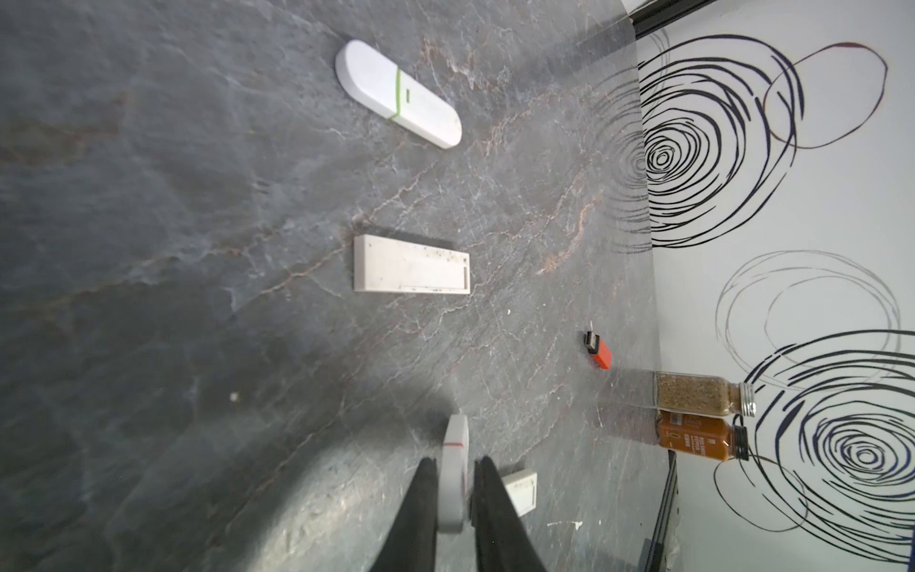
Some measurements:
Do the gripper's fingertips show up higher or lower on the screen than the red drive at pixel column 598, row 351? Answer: lower
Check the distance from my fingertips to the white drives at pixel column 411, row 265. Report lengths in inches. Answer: approx 2.6 in
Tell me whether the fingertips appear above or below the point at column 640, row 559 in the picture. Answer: above
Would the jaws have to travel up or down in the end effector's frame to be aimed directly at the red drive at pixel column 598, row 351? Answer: down
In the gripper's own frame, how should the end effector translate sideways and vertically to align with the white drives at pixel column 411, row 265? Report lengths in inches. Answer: 0.6 in to the left and 1.6 in up
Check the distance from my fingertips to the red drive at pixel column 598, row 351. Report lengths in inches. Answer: approx 8.8 in
